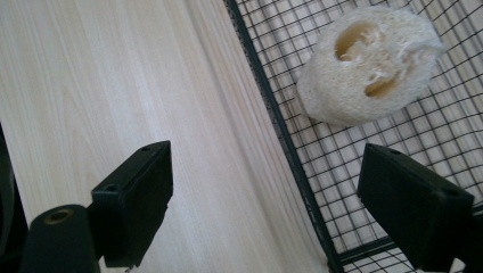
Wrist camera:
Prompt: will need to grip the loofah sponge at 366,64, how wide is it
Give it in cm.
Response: 6.0 cm

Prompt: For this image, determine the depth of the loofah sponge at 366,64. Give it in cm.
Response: 13.4 cm

